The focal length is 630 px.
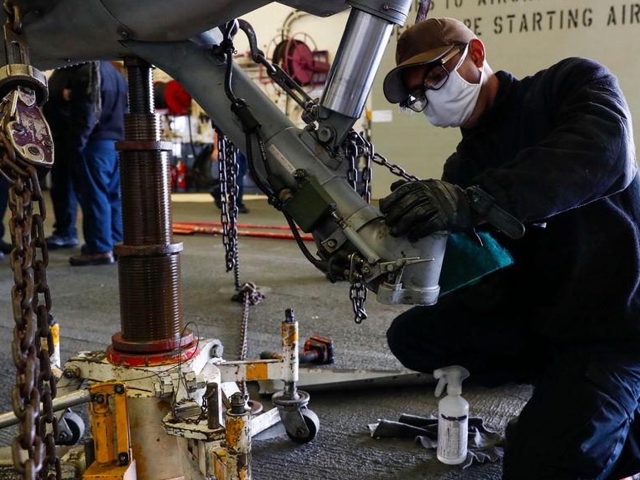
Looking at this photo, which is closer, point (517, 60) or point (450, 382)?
point (450, 382)

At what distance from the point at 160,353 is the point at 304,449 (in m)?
0.58

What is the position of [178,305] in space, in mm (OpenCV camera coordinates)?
(-373, 174, 1676)

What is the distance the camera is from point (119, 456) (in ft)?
4.93

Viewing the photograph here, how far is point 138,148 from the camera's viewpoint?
5.20 feet

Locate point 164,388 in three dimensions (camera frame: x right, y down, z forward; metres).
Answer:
(-0.37, 0.36, 1.52)

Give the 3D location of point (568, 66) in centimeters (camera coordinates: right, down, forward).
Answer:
(66, -46, 164)

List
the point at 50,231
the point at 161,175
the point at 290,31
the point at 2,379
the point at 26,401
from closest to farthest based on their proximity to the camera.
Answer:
the point at 26,401 → the point at 161,175 → the point at 2,379 → the point at 50,231 → the point at 290,31

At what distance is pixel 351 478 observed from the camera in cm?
171

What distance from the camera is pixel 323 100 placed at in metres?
1.43

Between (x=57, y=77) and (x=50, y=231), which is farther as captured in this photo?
(x=50, y=231)

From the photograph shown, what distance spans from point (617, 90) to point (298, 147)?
31.4 inches

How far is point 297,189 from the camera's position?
4.78 ft

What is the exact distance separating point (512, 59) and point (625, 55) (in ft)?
4.77

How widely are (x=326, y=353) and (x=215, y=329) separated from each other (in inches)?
31.3

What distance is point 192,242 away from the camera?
20.1 feet

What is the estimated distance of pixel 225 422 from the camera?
128cm

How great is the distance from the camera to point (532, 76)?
1.80 metres

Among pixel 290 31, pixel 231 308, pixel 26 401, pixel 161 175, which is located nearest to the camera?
pixel 26 401

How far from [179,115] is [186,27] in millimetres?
10314

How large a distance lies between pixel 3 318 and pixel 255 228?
3.64m

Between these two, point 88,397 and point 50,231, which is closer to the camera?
point 88,397

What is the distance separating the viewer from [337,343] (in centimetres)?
292
